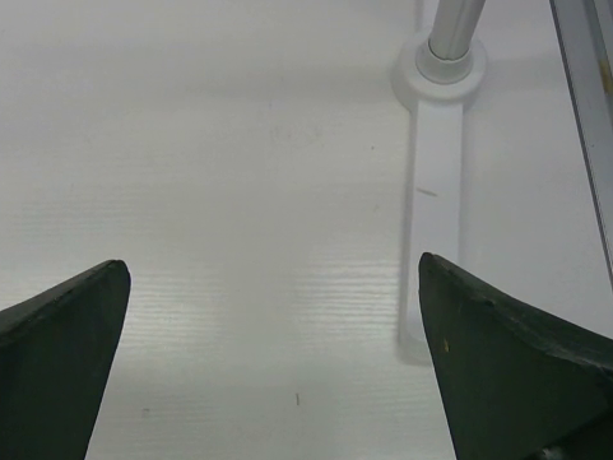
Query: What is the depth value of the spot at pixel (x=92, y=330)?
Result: approximately 4.8 inches
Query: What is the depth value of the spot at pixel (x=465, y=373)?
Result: approximately 4.4 inches
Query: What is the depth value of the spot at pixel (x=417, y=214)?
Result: approximately 12.0 inches
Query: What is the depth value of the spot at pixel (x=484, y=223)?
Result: approximately 12.7 inches
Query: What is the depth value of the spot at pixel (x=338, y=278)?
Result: approximately 12.4 inches
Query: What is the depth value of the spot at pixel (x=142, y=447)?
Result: approximately 11.6 inches
